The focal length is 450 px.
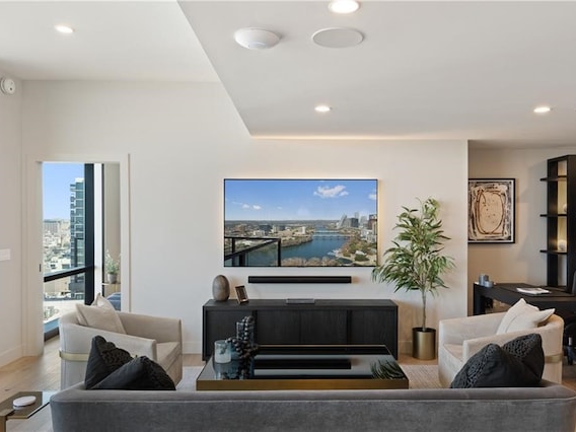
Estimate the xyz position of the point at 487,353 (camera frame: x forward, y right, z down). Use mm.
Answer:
(2077, 929, 640)

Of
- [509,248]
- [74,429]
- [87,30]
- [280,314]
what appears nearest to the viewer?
[74,429]

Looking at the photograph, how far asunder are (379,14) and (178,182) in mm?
3553

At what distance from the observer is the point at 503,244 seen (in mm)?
5959

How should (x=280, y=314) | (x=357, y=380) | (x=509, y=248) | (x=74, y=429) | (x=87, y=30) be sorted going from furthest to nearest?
(x=509, y=248) → (x=280, y=314) → (x=87, y=30) → (x=357, y=380) → (x=74, y=429)

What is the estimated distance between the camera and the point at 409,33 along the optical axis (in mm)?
2227

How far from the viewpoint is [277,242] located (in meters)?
5.17

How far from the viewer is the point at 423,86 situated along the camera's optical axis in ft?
10.1

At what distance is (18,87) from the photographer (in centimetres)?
503

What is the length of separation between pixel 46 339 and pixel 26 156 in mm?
2347

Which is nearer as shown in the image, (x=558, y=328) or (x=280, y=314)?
(x=558, y=328)

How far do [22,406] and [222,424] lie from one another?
1272 millimetres

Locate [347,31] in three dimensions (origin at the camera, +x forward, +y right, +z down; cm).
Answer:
(221, 29, -90)

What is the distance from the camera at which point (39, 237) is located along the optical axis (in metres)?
5.10

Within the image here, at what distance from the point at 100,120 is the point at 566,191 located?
5752mm

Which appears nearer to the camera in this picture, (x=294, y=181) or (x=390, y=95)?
(x=390, y=95)

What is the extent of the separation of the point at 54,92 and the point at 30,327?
2.63 metres

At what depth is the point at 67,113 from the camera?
511 centimetres

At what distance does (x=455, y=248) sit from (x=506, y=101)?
2144 millimetres

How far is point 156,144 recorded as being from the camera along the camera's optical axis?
512 centimetres

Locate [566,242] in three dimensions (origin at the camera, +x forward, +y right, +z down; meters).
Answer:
(5.65, 3.54, 0.34)

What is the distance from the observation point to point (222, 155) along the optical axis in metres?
5.14

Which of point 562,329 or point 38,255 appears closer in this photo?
point 562,329
